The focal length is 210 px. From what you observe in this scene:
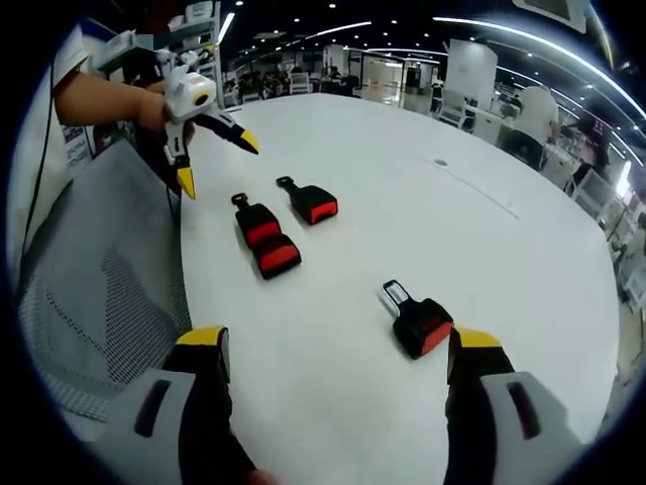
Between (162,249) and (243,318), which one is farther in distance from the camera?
(162,249)

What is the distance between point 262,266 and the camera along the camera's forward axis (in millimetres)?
235

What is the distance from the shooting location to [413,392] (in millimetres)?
154

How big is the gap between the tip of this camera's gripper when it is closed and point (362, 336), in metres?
0.088

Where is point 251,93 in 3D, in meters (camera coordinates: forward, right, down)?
(3.600, -1.669, -3.228)

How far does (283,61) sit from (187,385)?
585.7cm

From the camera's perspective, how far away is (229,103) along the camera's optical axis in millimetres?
3619

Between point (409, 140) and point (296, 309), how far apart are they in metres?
0.689

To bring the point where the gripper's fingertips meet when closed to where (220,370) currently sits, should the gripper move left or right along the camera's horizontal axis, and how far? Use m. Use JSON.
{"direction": "left", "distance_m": 0.050}

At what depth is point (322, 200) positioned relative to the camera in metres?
0.319

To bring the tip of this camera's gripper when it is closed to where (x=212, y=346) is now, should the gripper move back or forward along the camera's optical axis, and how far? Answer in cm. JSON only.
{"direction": "back", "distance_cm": 4.6}

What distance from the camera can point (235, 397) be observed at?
0.148 meters

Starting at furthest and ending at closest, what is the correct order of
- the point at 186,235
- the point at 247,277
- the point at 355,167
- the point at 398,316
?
1. the point at 355,167
2. the point at 186,235
3. the point at 247,277
4. the point at 398,316

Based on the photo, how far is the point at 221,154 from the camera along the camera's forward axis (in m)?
0.573

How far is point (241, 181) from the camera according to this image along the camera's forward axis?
435mm

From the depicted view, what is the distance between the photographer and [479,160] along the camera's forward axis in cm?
64.1

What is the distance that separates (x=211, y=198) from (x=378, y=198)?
334mm

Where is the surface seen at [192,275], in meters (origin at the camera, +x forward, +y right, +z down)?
(0.250, -0.188, 0.045)

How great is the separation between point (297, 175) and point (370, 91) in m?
5.623

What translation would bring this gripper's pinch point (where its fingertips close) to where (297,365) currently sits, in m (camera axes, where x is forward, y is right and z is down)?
(0.053, -0.034, 0.054)

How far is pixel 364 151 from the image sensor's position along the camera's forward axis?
1.860 ft

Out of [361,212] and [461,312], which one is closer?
[461,312]

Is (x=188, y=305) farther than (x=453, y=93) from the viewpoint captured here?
No

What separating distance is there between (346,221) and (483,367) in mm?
290

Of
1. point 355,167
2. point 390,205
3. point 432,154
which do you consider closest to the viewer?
point 390,205

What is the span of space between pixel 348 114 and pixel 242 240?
81.8cm

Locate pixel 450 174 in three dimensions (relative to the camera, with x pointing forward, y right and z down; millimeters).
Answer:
(504, 336, -190)
